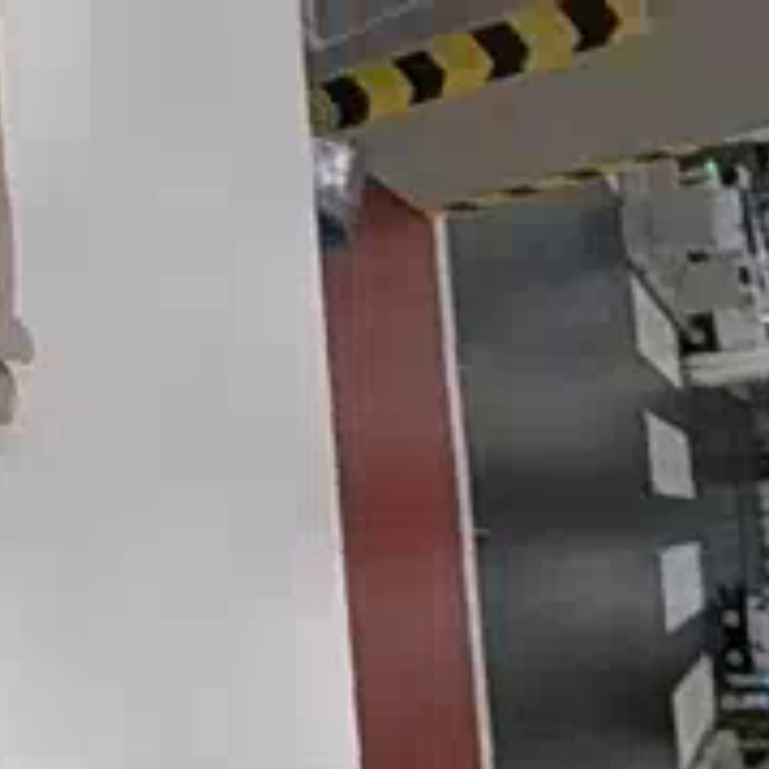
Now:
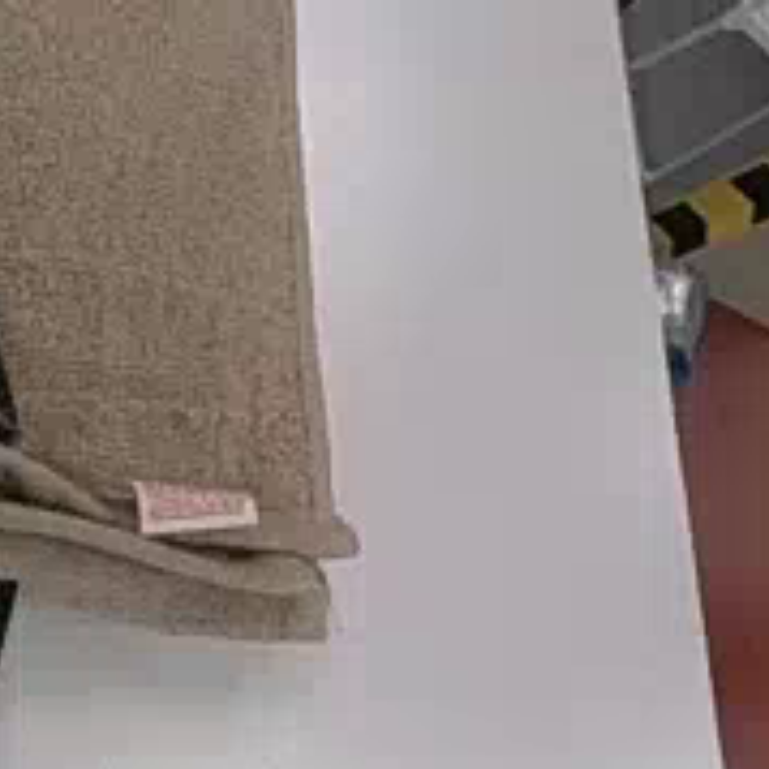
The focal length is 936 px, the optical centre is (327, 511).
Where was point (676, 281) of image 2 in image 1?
[339, 152]
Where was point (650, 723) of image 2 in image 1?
[282, 527]
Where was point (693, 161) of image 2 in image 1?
[362, 33]
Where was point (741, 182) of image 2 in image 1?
[403, 64]
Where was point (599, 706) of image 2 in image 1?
[241, 510]
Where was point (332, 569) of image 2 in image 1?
[16, 369]
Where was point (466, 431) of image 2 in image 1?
[134, 263]
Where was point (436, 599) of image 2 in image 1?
[104, 409]
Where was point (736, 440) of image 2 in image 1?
[384, 311]
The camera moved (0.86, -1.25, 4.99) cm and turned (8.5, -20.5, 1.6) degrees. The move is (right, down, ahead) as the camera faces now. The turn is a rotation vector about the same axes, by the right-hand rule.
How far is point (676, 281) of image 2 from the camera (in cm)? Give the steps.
Same point in image 1: (339, 152)
Lens distortion: small
Corrected for the turn = (339, 152) rotated by (-8.5, 20.5, -1.6) degrees = (674, 281)
Disparity in x = 674 - 676 = -2 px, too small to triangulate
Estimated depth ~ 199.1 cm
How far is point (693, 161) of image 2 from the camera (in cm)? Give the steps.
Same point in image 1: (362, 33)
Lens distortion: small
Corrected for the turn = (362, 33) rotated by (-8.5, 20.5, -1.6) degrees = (692, 164)
Disparity in y = 164 - 161 = 3 px, too small to triangulate
Estimated depth ~ 205.3 cm
